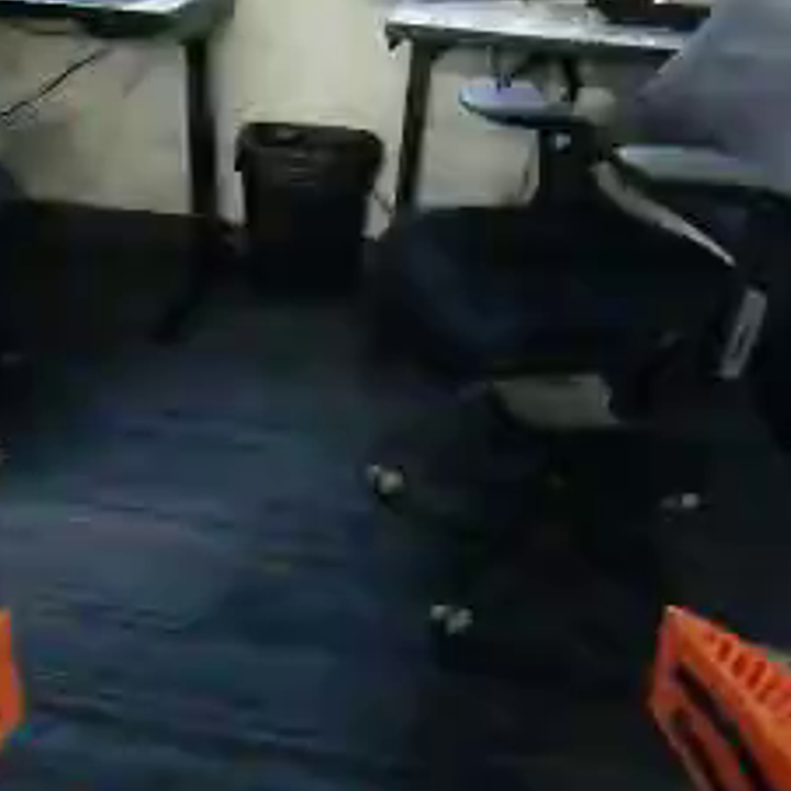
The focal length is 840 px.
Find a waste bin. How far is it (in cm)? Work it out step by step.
Pixel: (309, 201)
Edge pixels: (243, 210), (369, 210)
Size in pixels = 369 - 243 = 126 px
Real size ≈ 33.6 cm
Distance = focal length × real size / size in pixels = 840 × 33.6 / 126 = 224.0 cm
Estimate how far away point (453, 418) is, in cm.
184.7
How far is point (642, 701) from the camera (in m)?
1.255
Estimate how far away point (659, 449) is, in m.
1.769
